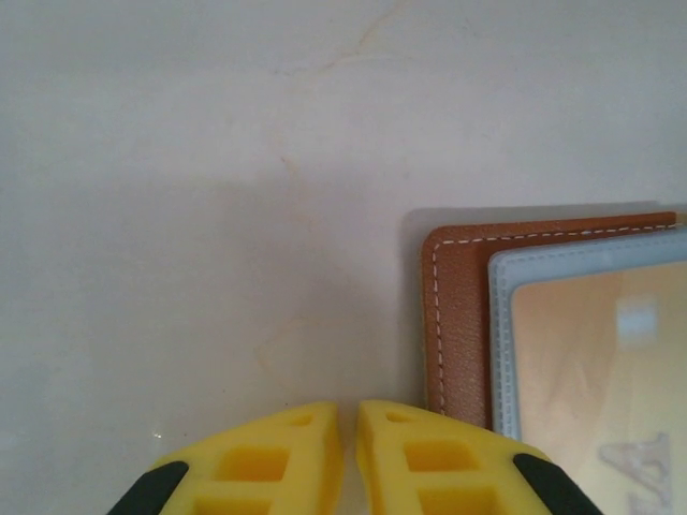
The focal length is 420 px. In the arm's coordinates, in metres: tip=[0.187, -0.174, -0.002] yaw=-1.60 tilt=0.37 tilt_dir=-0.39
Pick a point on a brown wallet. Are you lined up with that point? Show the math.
Brown wallet: at (456, 251)
Spot straight below the gripper: (351, 413)
Gap right in the picture ≈ 0.018 m
Gap up in the picture ≈ 0.037 m
Picture right, in the arm's axes = (cos(yaw), sin(yaw)) = (cos(-1.60), sin(-1.60)) = (-0.029, -1.000)
Picture up, in the arm's axes = (-sin(yaw), cos(yaw)) = (1.000, -0.029)
Move = gap right × picture right + gap up × picture up = 0.018 × (-0.029, -1.000) + 0.037 × (1.000, -0.029) = (0.036, -0.019) m
Target = tip + move = (0.187, -0.174) + (0.036, -0.019) = (0.223, -0.193) m
Distance to move = √(0.036² + (-0.019)²) = 0.041 m
Lined up (within 0.02 m)? 0.041 ≥ 0.02, so no
